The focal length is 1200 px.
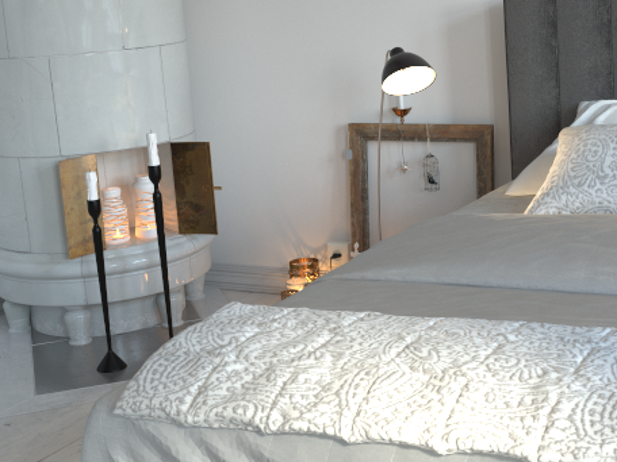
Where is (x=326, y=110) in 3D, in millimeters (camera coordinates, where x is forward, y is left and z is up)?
(4162, -64, 421)

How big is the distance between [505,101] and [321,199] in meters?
0.80

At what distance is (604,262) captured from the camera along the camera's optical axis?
7.47 ft

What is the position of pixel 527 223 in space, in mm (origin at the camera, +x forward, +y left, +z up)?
(2616, -481, 16)

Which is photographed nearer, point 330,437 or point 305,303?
point 330,437

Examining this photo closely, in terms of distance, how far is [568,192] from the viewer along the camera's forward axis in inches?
111

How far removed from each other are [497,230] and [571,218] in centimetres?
17

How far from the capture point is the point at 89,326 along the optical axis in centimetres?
402

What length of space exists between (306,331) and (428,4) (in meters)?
2.10

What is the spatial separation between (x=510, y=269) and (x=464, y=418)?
0.74m

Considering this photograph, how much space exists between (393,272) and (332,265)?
1.79 meters

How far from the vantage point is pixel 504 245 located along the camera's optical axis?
96.4 inches

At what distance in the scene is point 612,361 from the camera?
1706 millimetres

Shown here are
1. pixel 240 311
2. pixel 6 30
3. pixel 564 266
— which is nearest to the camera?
pixel 240 311

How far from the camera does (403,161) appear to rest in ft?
13.1

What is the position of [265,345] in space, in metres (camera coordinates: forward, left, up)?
(1.97, 0.07, -0.18)

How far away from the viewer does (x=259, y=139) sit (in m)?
4.34

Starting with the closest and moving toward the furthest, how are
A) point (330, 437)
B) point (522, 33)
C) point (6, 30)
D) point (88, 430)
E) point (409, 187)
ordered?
point (330, 437), point (88, 430), point (522, 33), point (6, 30), point (409, 187)

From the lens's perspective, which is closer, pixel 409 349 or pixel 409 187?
pixel 409 349

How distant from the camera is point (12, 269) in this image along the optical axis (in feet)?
13.0

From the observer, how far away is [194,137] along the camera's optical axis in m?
4.16

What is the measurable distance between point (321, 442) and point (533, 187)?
1.58 m

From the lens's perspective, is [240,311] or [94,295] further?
[94,295]
